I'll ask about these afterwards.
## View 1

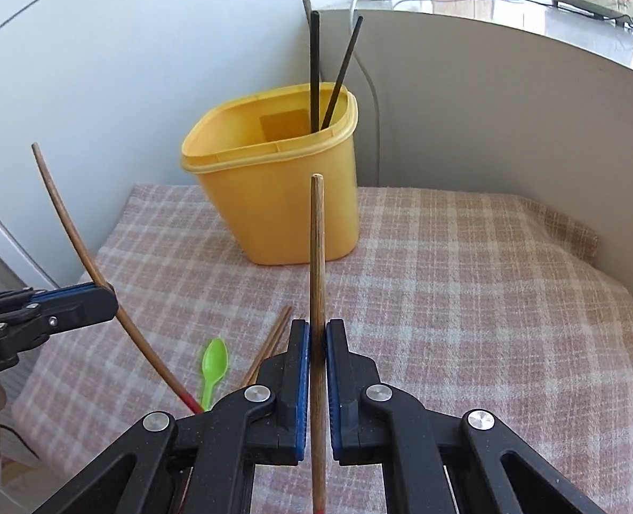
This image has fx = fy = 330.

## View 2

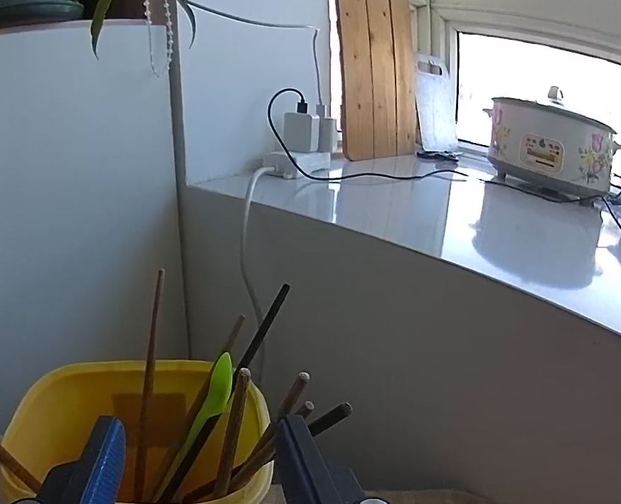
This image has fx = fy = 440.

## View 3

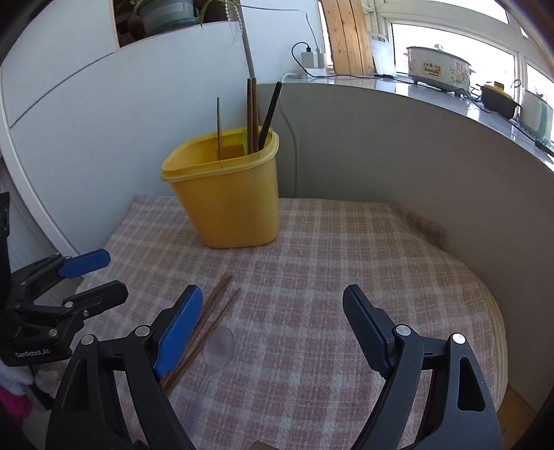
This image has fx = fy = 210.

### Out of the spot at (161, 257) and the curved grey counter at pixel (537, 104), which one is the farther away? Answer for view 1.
The spot at (161, 257).

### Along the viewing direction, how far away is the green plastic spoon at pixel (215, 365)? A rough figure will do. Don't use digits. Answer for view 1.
Twenty-four centimetres.

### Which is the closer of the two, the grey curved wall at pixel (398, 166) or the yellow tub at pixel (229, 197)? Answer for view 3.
The yellow tub.

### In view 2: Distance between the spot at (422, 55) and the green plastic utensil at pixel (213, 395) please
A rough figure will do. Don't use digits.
Eighty-seven centimetres.

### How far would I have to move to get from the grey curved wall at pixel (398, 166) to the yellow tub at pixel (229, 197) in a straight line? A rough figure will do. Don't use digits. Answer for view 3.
Twenty-five centimetres.

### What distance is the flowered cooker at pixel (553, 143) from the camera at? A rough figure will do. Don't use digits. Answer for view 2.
Fifty-nine centimetres.

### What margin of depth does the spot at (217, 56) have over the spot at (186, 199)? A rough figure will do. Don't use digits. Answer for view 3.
Fourteen centimetres.

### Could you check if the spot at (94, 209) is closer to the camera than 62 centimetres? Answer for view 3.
Yes.

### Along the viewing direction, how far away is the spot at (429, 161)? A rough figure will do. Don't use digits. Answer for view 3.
Twenty-two centimetres.

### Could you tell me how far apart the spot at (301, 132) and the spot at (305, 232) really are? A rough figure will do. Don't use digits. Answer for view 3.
Twenty-four centimetres.

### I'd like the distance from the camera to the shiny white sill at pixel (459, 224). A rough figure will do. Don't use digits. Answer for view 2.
Forty centimetres.

